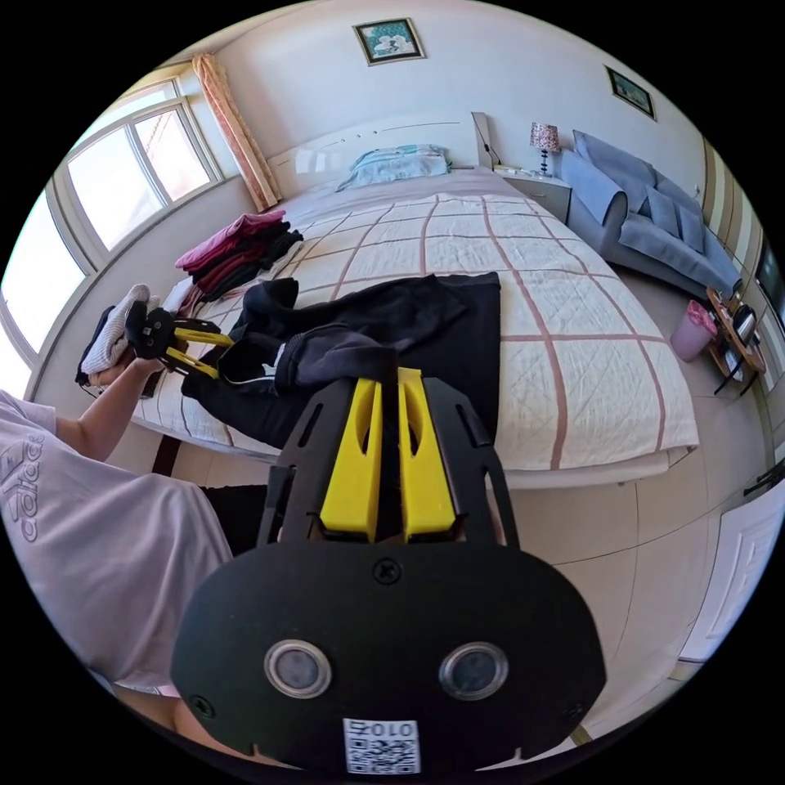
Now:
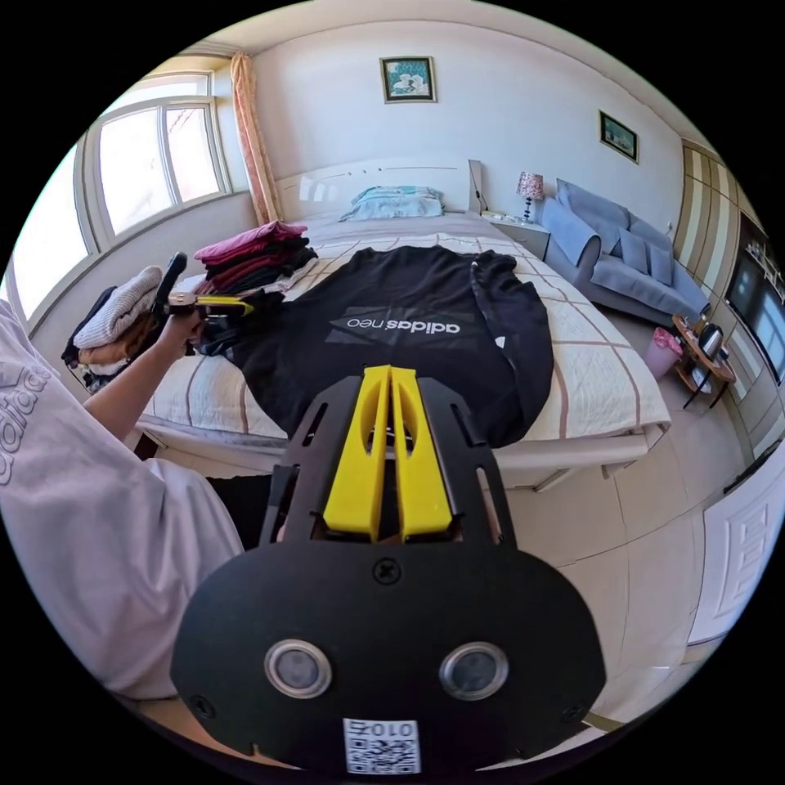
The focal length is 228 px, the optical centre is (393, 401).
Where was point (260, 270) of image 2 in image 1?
[238, 268]
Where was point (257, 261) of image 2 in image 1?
[232, 260]
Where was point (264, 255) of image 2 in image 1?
[238, 253]
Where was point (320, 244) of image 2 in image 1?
[311, 221]
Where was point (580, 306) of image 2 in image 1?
[601, 280]
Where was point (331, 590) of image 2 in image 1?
on the gripper
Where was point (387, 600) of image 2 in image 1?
on the gripper
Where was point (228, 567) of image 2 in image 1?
on the gripper
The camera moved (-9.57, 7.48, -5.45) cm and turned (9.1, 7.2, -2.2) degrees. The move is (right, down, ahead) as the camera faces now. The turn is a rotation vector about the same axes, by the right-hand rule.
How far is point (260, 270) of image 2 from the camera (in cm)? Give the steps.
Same point in image 1: (238, 268)
Lens distortion: too large to triangulate
Estimated depth ≈ 56.0 cm
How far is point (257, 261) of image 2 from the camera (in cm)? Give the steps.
Same point in image 1: (232, 260)
Lens distortion: too large to triangulate
Estimated depth ≈ 53.7 cm
